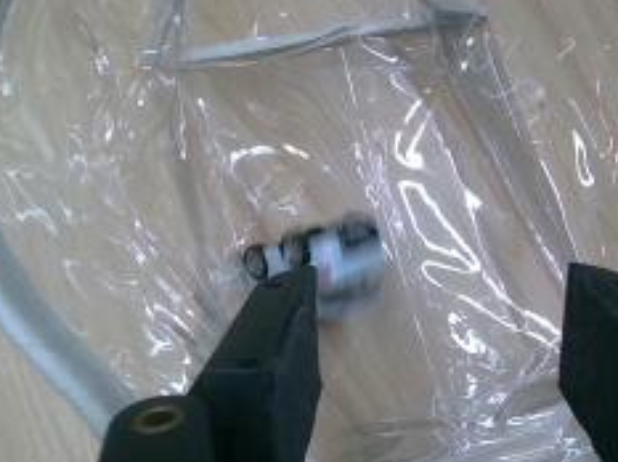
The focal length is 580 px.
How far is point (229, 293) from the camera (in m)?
0.279
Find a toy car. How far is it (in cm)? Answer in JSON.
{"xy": [338, 248], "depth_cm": 27.5}
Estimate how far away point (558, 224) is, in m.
0.322
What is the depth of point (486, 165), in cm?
32.5
